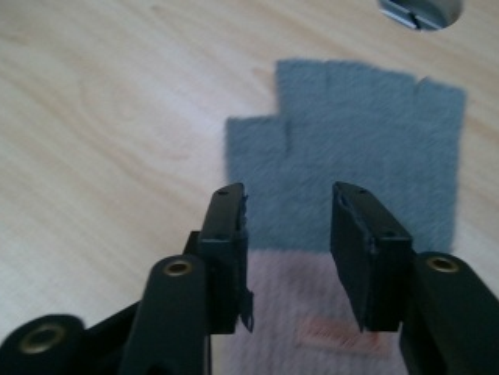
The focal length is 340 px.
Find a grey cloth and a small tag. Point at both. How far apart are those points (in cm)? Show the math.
Grey cloth: pixel (364, 128), depth ≈ 17.9 cm
Small tag: pixel (325, 333), depth ≈ 13.8 cm
Difference across the image ≈ 9.5 cm
Depth difference = 17.9 - 13.8 = 4.1 cm
Distance = sqrt(difference across the image^2 + depth difference^2) = sqrt(9.5^2 + 4.1^2) = 10.3 cm
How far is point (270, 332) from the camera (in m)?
0.138
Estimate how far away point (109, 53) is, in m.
0.194
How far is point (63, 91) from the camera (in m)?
0.184
